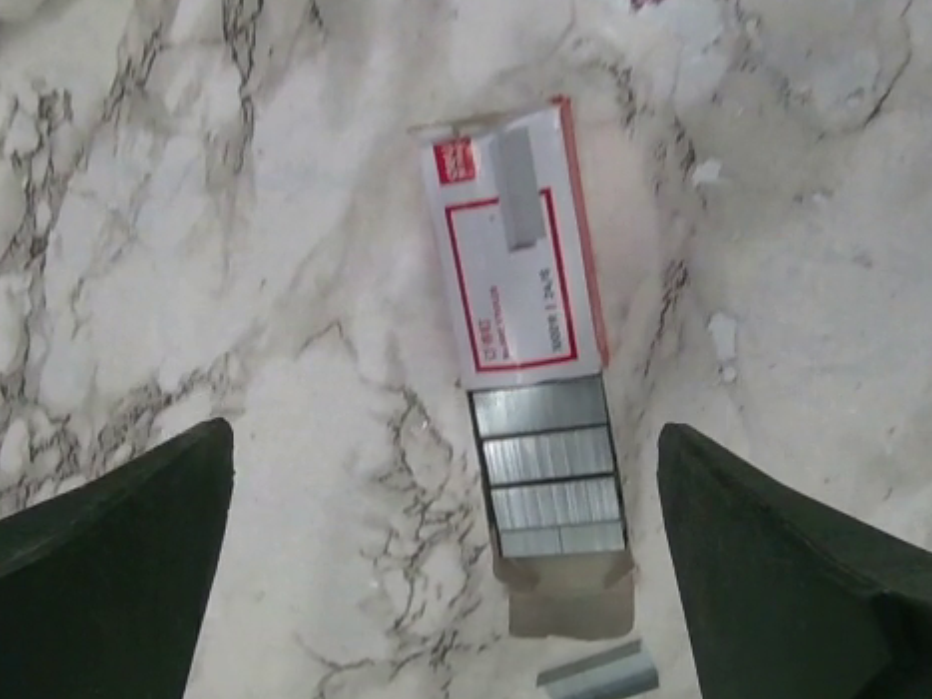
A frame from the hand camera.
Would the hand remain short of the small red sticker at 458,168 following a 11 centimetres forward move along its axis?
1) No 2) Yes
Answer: 1)
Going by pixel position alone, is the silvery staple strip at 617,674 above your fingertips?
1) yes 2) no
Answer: 2)
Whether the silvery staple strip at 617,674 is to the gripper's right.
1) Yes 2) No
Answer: 1)
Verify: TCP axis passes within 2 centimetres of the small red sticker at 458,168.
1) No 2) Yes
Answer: 2)
